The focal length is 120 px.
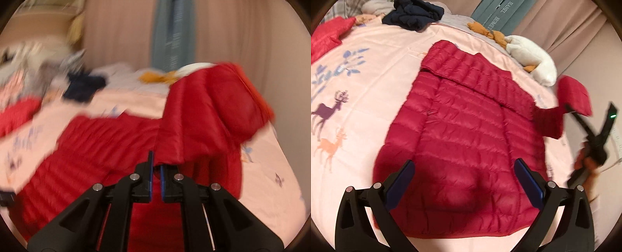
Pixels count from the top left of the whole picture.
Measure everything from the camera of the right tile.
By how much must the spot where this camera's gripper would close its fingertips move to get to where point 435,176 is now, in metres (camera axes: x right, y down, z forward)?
(-0.036, 0.028, 0.005)

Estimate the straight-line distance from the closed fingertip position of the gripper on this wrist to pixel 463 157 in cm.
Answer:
4.1

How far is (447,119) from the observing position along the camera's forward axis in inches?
7.96

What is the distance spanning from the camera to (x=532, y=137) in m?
0.306

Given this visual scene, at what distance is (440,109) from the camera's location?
0.207 meters

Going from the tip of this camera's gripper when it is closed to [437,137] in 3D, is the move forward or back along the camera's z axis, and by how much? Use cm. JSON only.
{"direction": "forward", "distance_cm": 4.6}

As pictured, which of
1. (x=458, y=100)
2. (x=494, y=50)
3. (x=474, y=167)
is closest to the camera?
(x=474, y=167)

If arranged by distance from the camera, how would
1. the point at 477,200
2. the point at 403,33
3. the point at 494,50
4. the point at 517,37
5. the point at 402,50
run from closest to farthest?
the point at 477,200 < the point at 402,50 < the point at 403,33 < the point at 494,50 < the point at 517,37

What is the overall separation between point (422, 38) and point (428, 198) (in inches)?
21.05

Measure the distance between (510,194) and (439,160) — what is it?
12.1cm

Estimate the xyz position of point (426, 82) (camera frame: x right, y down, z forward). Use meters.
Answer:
(-0.080, -0.088, 0.225)

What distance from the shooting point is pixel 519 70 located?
0.589m

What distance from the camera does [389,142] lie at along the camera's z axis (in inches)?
5.46

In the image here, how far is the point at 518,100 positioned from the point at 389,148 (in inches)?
14.27

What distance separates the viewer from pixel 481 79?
1.010 feet

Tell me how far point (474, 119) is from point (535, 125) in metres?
0.247

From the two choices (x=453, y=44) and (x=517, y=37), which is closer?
(x=453, y=44)

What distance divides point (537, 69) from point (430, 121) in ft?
2.462

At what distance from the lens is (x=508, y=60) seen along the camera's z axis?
21.86 inches

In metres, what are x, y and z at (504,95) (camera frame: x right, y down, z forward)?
(0.115, -0.090, 0.328)

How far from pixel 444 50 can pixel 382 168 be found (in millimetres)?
318

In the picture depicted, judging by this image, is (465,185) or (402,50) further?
(402,50)

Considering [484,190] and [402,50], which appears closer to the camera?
[484,190]

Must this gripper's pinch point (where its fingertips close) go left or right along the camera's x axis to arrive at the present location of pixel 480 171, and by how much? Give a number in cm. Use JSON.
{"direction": "right", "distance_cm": 2.3}

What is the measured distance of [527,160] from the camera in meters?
0.242

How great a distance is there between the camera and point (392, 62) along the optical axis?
0.240 metres

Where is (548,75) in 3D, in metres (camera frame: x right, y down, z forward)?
(0.579, -0.356, 0.632)
